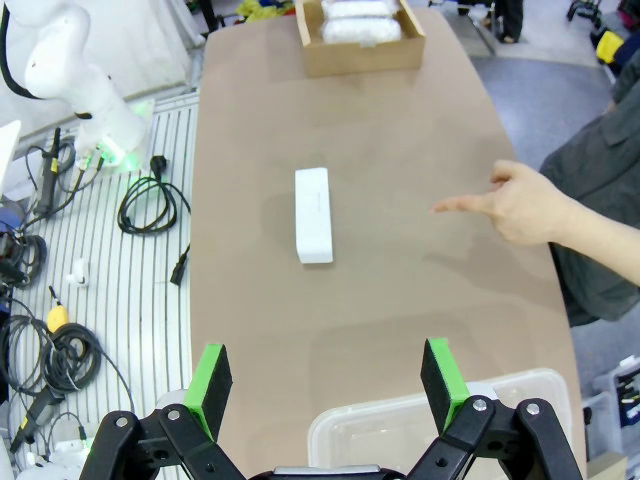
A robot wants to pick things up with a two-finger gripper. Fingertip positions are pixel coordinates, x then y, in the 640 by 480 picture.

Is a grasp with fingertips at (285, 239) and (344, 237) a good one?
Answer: Yes

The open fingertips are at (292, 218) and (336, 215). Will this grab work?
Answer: Yes

